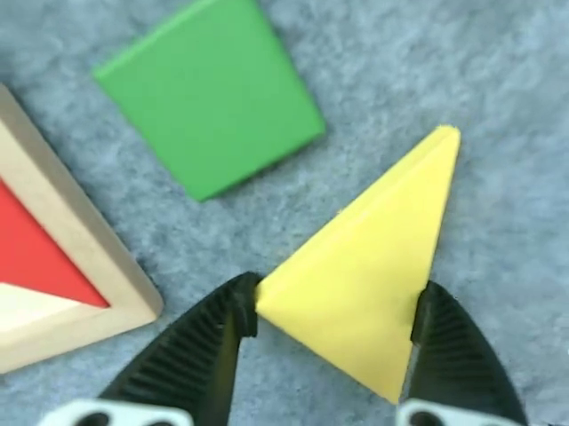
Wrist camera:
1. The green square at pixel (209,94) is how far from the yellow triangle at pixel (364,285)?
2.4 inches.
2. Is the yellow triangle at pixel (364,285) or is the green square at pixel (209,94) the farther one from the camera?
The yellow triangle.
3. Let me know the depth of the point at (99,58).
3.4 inches.
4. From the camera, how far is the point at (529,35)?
3.5 inches.
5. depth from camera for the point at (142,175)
4.0 inches.
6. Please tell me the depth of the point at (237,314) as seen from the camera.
4.1 inches.
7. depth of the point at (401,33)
3.4 inches.
